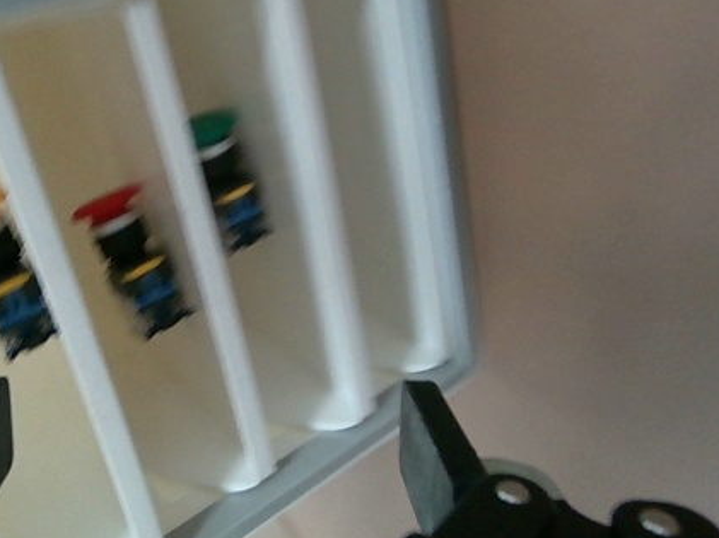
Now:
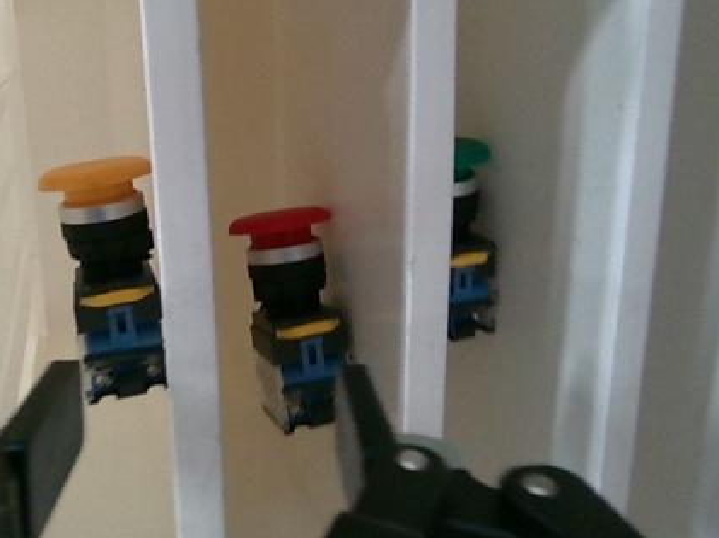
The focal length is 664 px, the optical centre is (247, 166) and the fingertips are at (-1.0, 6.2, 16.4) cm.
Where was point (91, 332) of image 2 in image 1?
out of view
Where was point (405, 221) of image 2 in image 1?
[176, 186]
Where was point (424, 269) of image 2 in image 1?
[195, 212]
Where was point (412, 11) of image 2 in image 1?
[143, 65]
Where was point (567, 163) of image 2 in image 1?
[277, 117]
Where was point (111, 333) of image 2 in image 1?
[11, 311]
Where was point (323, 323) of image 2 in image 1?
[151, 262]
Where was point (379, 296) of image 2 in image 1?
[178, 236]
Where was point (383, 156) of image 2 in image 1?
[155, 148]
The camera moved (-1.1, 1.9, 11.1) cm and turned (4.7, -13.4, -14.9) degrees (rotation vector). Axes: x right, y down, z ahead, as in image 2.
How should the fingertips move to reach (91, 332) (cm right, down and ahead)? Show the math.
In image 1: out of view, so can't triangulate
Depth ≈ 21.3 cm
Right of the camera = (x - centre x) × depth / focal length = (91 - 247) × 21.3 / 664 = -5.0 cm
Down from the camera = (y - centre y) × depth / focal length = (332 - 166) × 21.3 / 664 = 5.3 cm
Offset = (right, down, depth) - fingertips = (-5.0, 5.3, 21.3) - (-1.0, 6.2, 16.4) = (-4.0, -0.9, 4.9) cm
Between the fingers? no
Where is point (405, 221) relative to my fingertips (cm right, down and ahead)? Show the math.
In image 1: (176, 186)
Lens distortion: small
Without the rotation = (176, 186) rotated by (-4.7, 13.4, 14.9) degrees = (320, 242)
Disparity in x = 320 - 405 = -85 px
Pixels from centre = 320 - 247 = 73 px
Depth = (focal length × move right - pixels from centre × move ahead) / disparity = (664 × (-1.1) - 73 × 11.1) / (-85) = (-730.4 - 810.3) / (-85) = -1540.7 / (-85) = 18.1 cm
Right of the camera = (x - centre x) × depth / focal length = (405 - 247) × 18.1 / 664 = 4.3 cm
Down from the camera = (y - centre y) × depth / focal length = (221 - 166) × 18.1 / 664 = 1.5 cm
Offset = (right, down, depth) - fingertips = (4.3, 1.5, 18.1) - (-1.0, 6.2, 16.4) = (5.3, -4.7, 1.7) cm
Between the fingers? no
